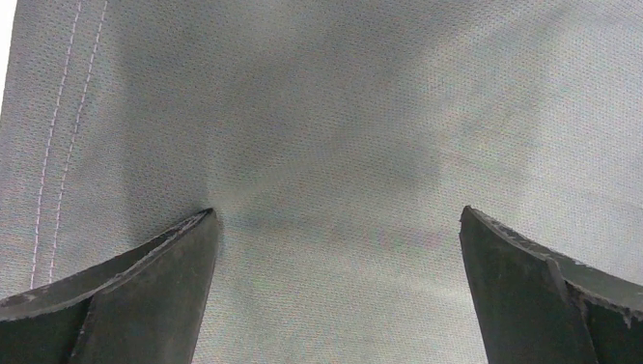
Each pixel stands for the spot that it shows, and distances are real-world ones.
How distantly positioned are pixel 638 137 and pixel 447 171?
0.088 meters

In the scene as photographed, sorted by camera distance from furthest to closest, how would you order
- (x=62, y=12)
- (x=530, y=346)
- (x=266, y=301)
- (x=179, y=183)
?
(x=266, y=301)
(x=179, y=183)
(x=62, y=12)
(x=530, y=346)

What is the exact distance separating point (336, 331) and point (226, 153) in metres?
0.091

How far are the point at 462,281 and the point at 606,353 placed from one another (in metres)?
0.119

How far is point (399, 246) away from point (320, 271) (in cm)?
3.4

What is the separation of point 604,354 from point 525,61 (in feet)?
0.374

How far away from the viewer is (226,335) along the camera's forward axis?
0.566 ft

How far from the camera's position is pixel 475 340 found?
197 millimetres

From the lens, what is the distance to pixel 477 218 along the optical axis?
130mm

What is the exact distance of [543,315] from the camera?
86 millimetres

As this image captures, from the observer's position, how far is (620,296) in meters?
0.071

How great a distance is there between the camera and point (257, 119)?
14.2 cm

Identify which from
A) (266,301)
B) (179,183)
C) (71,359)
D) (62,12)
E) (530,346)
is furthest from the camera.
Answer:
(266,301)

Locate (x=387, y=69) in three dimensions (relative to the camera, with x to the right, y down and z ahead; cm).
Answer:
(2.3, -3.9, 14.2)

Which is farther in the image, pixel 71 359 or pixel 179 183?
pixel 179 183

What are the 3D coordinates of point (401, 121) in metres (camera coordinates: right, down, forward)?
(0.029, -0.022, 0.150)

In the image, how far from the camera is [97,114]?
5.26 inches

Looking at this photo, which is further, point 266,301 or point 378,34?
point 266,301

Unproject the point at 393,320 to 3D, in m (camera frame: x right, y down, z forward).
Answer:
(0.032, 0.060, 0.184)

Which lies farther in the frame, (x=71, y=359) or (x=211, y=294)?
(x=211, y=294)

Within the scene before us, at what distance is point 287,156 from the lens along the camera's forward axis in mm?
149

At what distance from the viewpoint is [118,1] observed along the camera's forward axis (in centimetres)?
12.3
